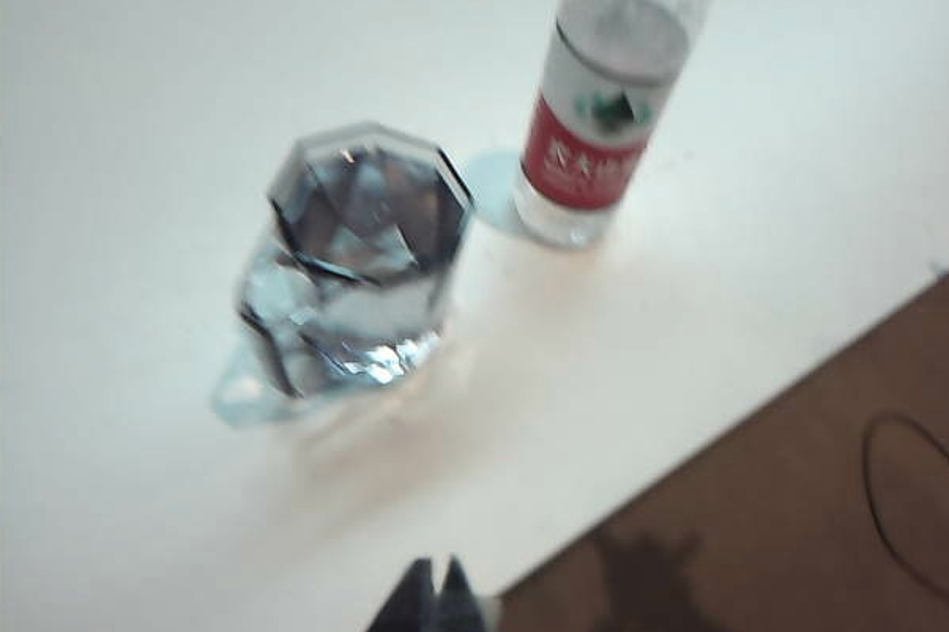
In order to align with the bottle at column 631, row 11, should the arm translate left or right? Confirmed: right.
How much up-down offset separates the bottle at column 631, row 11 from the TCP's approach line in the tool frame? It's 3.9 cm up.
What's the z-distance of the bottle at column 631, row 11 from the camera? It's roughly 30.3 cm from the lens.
